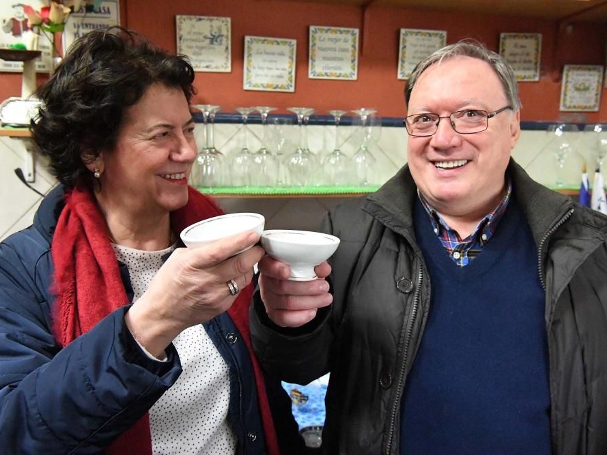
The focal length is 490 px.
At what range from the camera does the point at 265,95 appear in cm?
203

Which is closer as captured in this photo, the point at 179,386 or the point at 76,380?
the point at 76,380

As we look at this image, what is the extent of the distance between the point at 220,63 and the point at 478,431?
1600 mm

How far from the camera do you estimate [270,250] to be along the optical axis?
2.67 feet

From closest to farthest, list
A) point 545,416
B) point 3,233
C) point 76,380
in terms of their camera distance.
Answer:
point 76,380
point 545,416
point 3,233

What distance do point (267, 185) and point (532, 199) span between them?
3.35ft

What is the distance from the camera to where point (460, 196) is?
1084 mm

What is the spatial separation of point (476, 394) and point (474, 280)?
9.4 inches

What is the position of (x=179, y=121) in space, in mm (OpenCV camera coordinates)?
(-279, -241, 1119)

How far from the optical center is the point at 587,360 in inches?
39.3

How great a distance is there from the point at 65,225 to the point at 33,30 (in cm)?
104

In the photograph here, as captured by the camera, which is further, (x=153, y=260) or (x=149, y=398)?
(x=153, y=260)

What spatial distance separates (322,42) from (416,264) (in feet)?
4.21

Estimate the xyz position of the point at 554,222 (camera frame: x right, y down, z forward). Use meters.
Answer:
(0.55, -0.01, 1.06)

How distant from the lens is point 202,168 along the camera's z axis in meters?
1.79

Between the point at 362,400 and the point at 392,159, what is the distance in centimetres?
130

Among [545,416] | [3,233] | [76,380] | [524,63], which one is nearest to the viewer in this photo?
[76,380]

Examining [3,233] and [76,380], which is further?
[3,233]

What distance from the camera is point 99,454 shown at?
0.96 meters

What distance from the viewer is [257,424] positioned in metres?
1.14

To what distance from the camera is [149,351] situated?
795 millimetres

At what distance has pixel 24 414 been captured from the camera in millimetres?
783

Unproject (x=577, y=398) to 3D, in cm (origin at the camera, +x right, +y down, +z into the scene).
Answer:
(56, 35, 99)
